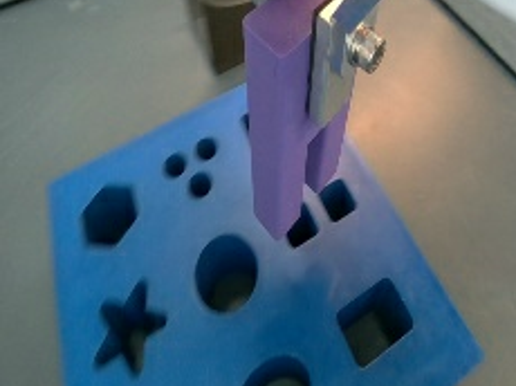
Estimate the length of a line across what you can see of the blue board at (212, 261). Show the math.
Physical size ≈ 25.2 cm
Opposite edges: (55, 263), (423, 259)
Size in the image = √((423 − 55)² + (263 − 259)²) = 368 px
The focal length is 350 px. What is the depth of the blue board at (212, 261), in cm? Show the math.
Depth = focal length × physical size ÷ size in the image = 350 × 25.2 ÷ 368 = 24.0 cm
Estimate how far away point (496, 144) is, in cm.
34.0
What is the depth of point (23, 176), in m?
0.337
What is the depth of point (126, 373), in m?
0.208
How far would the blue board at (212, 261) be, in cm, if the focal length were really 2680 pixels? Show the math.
Depth = focal length × physical size ÷ size in the image = 2680 × 25.2 ÷ 368 = 183.5 cm
